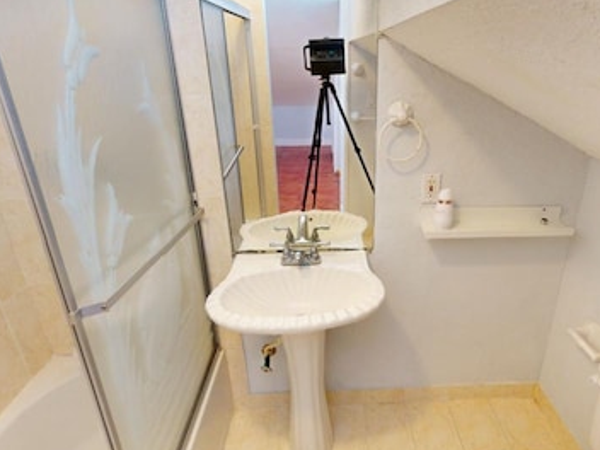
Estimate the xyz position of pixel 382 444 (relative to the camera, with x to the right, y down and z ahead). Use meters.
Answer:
(0.34, 0.88, 1.57)

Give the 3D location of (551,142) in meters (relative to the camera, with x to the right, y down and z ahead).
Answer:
(0.89, -0.29, 1.29)

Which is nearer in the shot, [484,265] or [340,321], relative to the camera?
[340,321]

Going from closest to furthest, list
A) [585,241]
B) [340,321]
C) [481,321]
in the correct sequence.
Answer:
[340,321]
[585,241]
[481,321]

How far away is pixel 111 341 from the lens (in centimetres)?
102

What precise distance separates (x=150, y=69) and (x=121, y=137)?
0.87ft

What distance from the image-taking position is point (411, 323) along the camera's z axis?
5.24ft

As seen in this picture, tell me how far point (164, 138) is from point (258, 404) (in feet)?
3.90

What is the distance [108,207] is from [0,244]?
822 mm

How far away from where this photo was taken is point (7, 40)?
2.35ft

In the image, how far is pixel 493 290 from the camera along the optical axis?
1.51 metres

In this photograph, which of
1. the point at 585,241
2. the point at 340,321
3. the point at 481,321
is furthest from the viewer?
the point at 481,321

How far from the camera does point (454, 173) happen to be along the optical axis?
136 cm

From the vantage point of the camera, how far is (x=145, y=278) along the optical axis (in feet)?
3.93

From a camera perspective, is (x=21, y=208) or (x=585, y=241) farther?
(x=21, y=208)

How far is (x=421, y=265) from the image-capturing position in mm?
1499

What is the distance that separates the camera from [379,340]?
1642 millimetres

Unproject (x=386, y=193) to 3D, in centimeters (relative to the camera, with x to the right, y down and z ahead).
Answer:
(32, -11, 141)

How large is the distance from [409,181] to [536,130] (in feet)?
1.54

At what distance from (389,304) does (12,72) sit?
1322 millimetres

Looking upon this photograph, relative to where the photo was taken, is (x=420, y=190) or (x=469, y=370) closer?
(x=420, y=190)

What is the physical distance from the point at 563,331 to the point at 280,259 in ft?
3.80

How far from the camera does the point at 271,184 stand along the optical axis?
5.05ft
